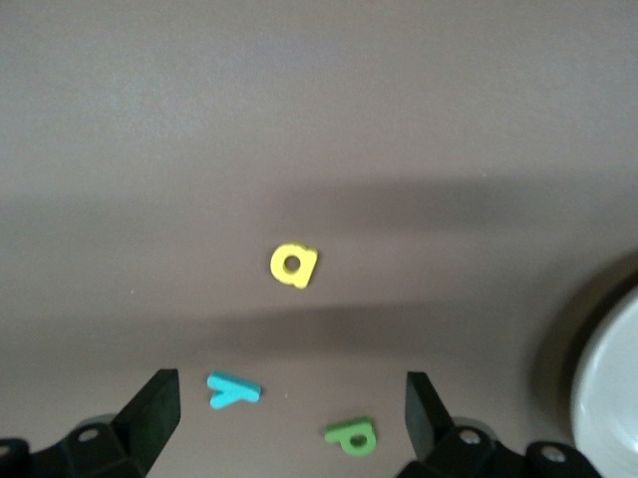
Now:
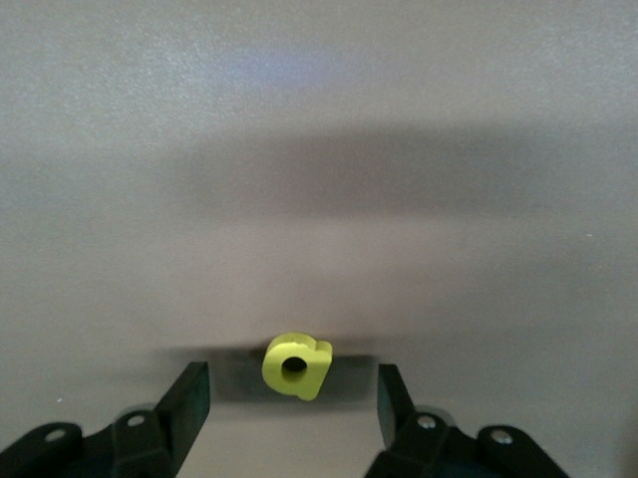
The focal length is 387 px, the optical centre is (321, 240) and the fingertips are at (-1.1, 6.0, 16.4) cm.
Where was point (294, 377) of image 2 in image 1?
[292, 271]
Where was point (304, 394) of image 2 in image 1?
[299, 282]
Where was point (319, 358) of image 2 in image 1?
[309, 255]
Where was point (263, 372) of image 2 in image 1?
[269, 265]
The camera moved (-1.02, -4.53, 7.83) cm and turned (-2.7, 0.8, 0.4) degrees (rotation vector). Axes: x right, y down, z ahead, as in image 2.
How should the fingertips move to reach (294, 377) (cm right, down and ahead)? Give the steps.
In image 1: (292, 271)
Lens distortion: small
With the camera's turn undone = (292, 271) rotated by (2.7, -0.8, -0.4) degrees = (287, 253)
Disparity in y = 253 - 377 = -124 px
Pixels from centre = 253 - 240 = 13 px
Depth = (focal length * move down - pixels from centre * move ahead) / disparity = (387 * (-4.53) - 13 * 7.83) / (-124) = (-1753.11 - 101.79) / (-124) = -1854.9 / (-124) = 15.0 cm
Right of the camera = (x - centre x) * depth / focal length = (294 - 321) * 15.0 / 387 = -1.0 cm
Down from the camera = (y - centre y) * depth / focal length = (377 - 240) * 15.0 / 387 = 5.3 cm
Offset = (right, down, depth) - fingertips = (-1.0, 5.3, 15.0) - (-1.1, 6.0, 16.4) = (0.1, -0.7, -1.4) cm
Would closing now pinch that exact spot? yes
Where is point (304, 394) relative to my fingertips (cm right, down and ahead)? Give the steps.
In image 1: (299, 282)
Lens distortion: small
With the camera's turn undone = (299, 282) rotated by (2.7, -0.8, -0.4) degrees = (294, 264)
Disparity in y = 264 - 394 = -130 px
Pixels from centre = 264 - 240 = 24 px
Depth = (focal length * move down - pixels from centre * move ahead) / disparity = (387 * (-4.53) - 24 * 7.83) / (-130) = (-1753.11 - 187.92) / (-130) = -1941.03 / (-130) = 14.9 cm
Right of the camera = (x - centre x) * depth / focal length = (304 - 321) * 14.9 / 387 = -0.7 cm
Down from the camera = (y - centre y) * depth / focal length = (394 - 240) * 14.9 / 387 = 5.9 cm
Offset = (right, down, depth) - fingertips = (-0.7, 5.9, 14.9) - (-1.1, 6.0, 16.4) = (0.4, -0.1, -1.5) cm
Would closing now pinch that exact spot? yes
